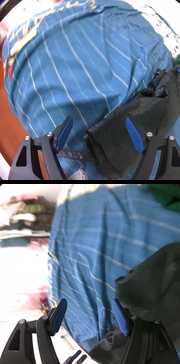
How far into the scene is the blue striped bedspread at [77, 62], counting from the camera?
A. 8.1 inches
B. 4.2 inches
A

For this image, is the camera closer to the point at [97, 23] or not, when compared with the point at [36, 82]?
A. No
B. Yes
A

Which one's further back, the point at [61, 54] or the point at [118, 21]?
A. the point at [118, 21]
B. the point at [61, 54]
A

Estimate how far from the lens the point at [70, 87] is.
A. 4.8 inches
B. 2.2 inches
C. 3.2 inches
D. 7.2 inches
D

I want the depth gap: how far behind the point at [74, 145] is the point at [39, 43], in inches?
1.0 inches

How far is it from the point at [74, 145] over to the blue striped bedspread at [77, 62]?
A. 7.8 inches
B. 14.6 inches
A

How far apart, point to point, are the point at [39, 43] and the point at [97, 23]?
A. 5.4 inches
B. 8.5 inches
B

